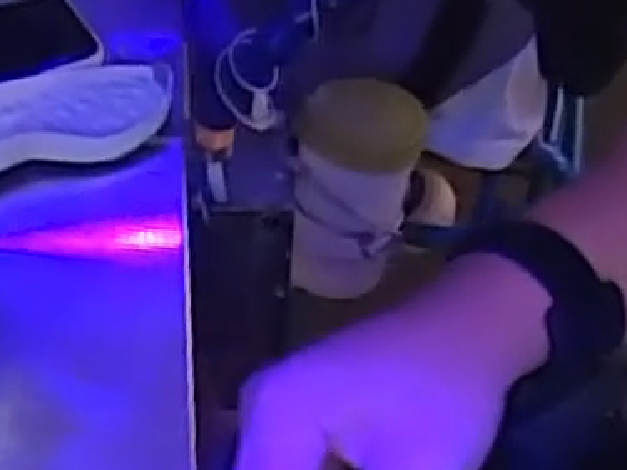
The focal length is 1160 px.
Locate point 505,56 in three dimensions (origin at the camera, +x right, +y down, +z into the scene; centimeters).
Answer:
(14.7, -13.7, 90.7)

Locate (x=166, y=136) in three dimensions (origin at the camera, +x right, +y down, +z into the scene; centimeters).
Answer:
(-8.3, -5.5, 64.8)

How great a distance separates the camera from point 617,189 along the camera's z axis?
1.616 feet

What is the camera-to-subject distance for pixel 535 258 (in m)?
0.445

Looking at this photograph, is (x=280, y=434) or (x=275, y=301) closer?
(x=280, y=434)

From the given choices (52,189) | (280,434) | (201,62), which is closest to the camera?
(280,434)

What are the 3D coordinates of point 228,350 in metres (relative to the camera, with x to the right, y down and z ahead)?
(-0.058, 0.078, 0.788)

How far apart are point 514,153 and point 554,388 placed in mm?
524

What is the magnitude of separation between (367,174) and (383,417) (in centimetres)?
32.4

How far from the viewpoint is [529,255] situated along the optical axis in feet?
1.464

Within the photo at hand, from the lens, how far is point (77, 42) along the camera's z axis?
699 millimetres

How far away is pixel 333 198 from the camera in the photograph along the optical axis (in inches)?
28.26

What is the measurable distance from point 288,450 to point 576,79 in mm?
643

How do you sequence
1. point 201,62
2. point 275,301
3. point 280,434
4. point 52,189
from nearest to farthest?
point 280,434, point 52,189, point 275,301, point 201,62

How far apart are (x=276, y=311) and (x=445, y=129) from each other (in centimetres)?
24.9

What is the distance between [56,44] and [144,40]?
2.16 inches

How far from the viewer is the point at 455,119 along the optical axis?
932 mm

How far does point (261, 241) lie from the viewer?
0.725 m

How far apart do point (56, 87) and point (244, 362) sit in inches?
9.60

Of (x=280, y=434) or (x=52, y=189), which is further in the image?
(x=52, y=189)

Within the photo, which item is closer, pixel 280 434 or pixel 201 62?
pixel 280 434

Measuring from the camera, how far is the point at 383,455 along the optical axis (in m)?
0.398

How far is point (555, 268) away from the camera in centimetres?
44.3
